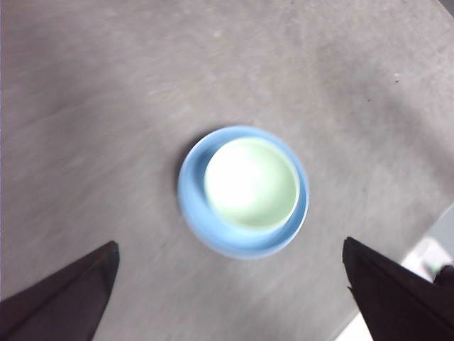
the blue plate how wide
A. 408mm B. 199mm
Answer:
B.
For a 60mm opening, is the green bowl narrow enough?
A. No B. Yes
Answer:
A.
